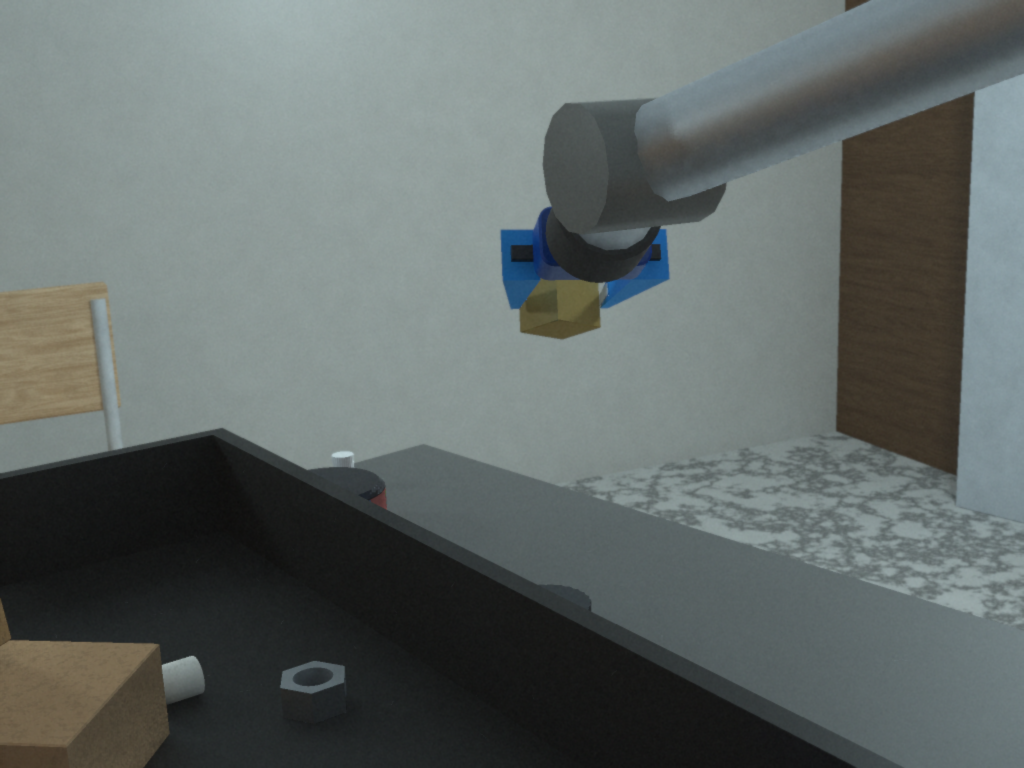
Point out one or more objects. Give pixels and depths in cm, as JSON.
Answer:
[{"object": "cube", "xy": [561, 309], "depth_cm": 95.8}]

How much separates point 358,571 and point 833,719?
0.28 m

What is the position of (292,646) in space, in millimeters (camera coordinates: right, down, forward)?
(-125, 150, 742)

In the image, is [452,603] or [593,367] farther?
[593,367]

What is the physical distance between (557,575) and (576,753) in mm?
239

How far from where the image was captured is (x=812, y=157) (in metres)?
4.02

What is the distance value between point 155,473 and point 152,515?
1.17 inches

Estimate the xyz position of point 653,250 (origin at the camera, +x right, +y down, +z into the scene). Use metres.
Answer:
(0.095, -0.090, 0.871)

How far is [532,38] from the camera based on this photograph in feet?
11.64

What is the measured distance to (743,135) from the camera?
0.63 metres

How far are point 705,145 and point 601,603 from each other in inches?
11.70

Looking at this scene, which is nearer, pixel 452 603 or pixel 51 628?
pixel 452 603

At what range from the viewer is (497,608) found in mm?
642

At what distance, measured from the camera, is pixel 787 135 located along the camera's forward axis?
2.014 ft

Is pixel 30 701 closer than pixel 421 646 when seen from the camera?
Yes

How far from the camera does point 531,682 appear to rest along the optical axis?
0.63 meters

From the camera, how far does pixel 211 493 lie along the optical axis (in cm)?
92.2

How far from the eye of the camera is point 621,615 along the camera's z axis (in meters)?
0.78
